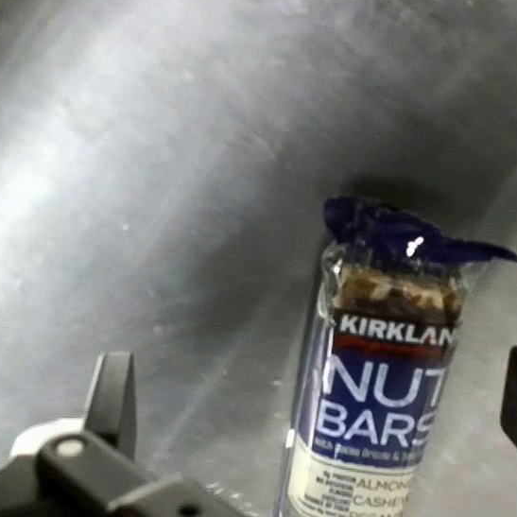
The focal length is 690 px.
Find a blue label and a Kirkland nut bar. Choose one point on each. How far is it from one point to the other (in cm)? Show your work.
Blue label: pixel (374, 398), depth ≈ 17.2 cm
Kirkland nut bar: pixel (399, 270), depth ≈ 16.1 cm
Gap across the image ≈ 3.2 cm
Depth gap = 17.2 - 16.1 = 1.1 cm
Total distance = √(gap across the image² + depth gap²) = √(3.2² + 1.1²) = 3.4 cm
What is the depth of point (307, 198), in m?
0.170
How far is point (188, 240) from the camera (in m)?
0.178
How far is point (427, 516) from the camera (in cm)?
21.5
